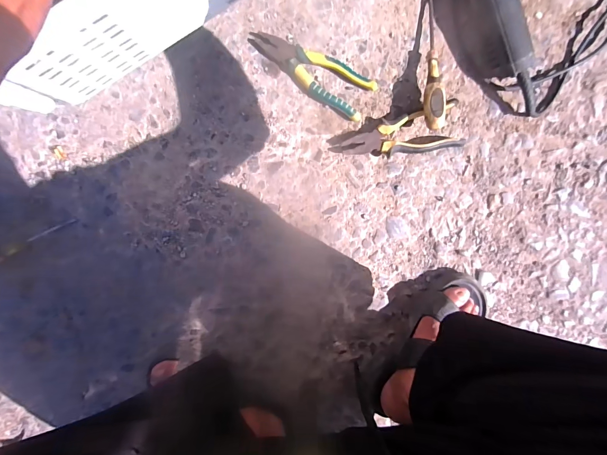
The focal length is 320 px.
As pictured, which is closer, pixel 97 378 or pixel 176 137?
pixel 176 137

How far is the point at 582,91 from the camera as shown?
52.3cm

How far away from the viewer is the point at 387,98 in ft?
1.698

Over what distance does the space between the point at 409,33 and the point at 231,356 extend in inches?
24.66

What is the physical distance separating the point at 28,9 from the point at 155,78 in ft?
1.074

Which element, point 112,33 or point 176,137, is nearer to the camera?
point 112,33

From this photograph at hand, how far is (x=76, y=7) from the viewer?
286 millimetres

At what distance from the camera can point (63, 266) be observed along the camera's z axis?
0.551m

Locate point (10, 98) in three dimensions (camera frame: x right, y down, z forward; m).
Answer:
(-0.372, -0.164, 0.404)

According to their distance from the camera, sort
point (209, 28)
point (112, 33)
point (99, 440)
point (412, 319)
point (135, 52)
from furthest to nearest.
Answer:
point (412, 319) > point (209, 28) > point (135, 52) > point (112, 33) > point (99, 440)

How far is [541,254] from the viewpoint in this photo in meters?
0.563

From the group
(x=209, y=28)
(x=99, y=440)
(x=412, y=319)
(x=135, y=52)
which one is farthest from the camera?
(x=412, y=319)

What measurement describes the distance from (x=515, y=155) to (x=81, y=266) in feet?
2.514

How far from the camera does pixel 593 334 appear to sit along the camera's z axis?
1.939ft

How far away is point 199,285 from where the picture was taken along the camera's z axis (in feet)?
1.847

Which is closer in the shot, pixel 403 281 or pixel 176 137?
pixel 176 137

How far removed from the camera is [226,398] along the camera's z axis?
0.480 metres

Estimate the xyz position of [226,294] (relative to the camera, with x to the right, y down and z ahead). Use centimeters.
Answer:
(-13.7, 11.9, 56.8)

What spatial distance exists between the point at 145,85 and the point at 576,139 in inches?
28.22

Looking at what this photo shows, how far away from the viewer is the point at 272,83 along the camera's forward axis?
51.2 centimetres

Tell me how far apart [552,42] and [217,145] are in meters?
0.565

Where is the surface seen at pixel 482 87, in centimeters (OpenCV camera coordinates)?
(29.3, -22.9, 52.1)

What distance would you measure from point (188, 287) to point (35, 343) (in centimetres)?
30.5
